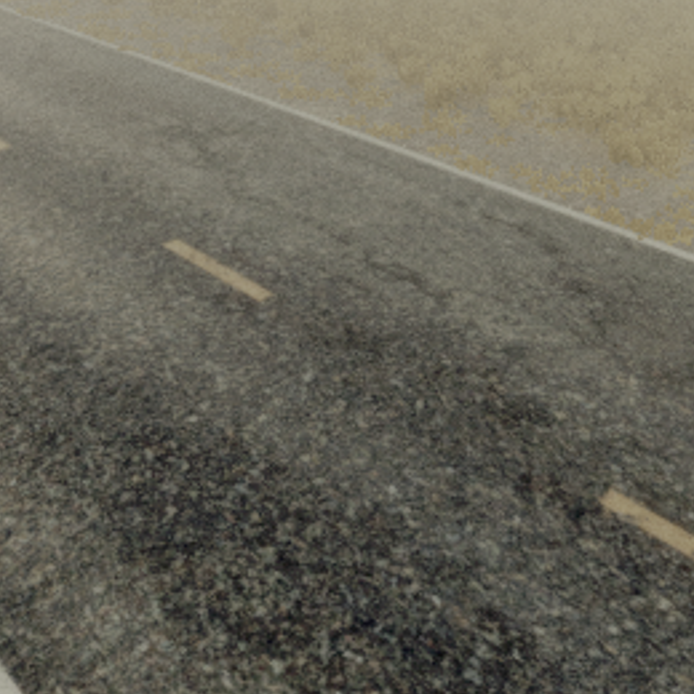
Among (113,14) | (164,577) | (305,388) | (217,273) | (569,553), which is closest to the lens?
(569,553)

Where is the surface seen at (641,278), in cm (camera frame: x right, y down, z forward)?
(306, -71, 846)

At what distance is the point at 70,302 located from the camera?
356 inches

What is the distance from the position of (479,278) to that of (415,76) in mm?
6929

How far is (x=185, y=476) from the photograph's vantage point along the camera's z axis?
683cm

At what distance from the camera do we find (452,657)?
5220 mm

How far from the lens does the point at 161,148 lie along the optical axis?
39.9ft

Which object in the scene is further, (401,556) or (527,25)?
(527,25)

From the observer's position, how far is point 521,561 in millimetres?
5699

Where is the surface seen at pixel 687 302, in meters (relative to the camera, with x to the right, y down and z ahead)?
(3.37, -0.44, 8.02)

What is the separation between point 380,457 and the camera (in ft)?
21.9

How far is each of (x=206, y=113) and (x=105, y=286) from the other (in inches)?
198

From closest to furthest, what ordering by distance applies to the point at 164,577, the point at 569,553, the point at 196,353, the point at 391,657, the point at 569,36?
1. the point at 391,657
2. the point at 569,553
3. the point at 164,577
4. the point at 196,353
5. the point at 569,36

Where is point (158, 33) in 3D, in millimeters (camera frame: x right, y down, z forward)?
(-3689, -6370, 17843)

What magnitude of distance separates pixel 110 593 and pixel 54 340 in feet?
10.6

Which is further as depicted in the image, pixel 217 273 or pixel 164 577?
pixel 217 273

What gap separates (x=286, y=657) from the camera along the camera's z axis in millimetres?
5428

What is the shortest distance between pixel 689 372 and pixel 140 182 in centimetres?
729

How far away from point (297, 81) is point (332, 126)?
2.64m

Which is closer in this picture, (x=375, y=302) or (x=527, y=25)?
(x=375, y=302)

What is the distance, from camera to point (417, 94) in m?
13.9

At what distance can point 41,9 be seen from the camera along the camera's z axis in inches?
778

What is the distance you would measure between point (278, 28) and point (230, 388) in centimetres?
1095
